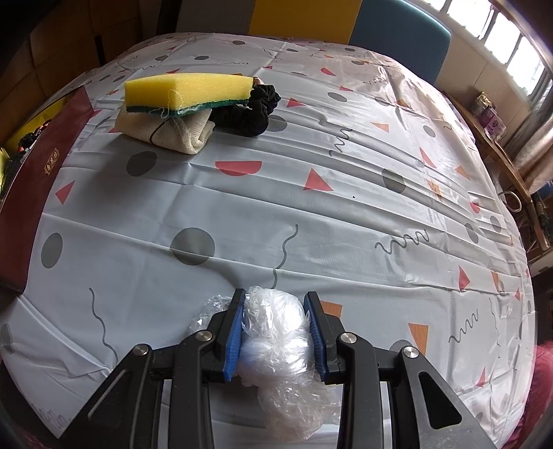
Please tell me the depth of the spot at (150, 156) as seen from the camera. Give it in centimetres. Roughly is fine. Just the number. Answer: 15
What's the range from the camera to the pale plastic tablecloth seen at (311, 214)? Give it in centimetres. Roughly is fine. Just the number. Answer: 15
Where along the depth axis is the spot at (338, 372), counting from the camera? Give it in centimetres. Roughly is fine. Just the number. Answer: 6
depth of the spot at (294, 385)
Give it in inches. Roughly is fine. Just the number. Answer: 3
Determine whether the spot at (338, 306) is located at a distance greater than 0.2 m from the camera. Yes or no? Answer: no
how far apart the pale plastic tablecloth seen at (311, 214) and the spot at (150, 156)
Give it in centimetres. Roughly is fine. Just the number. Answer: 15
